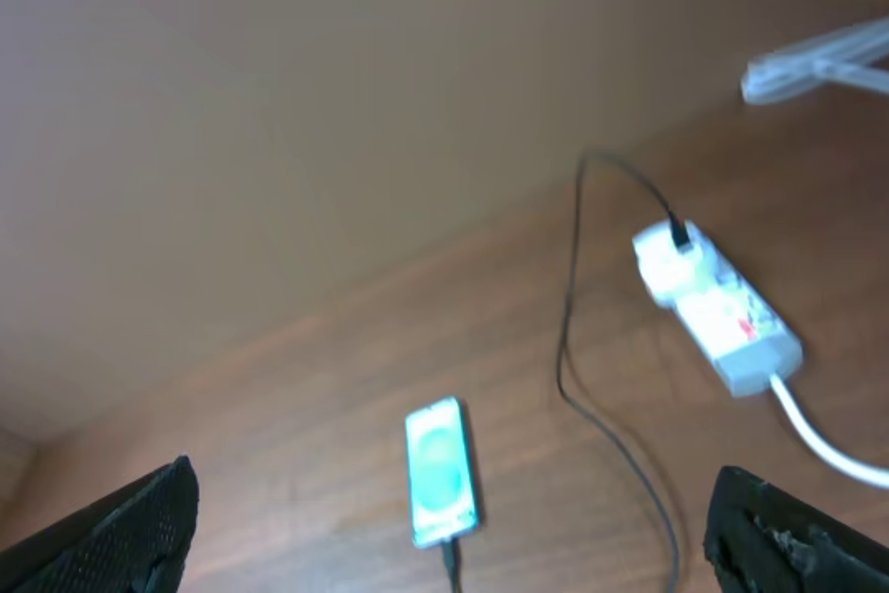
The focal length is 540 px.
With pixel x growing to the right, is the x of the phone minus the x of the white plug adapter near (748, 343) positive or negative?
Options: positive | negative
negative
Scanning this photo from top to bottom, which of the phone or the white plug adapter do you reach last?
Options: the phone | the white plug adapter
the phone
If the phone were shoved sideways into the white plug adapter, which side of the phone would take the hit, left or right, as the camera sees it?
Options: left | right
right
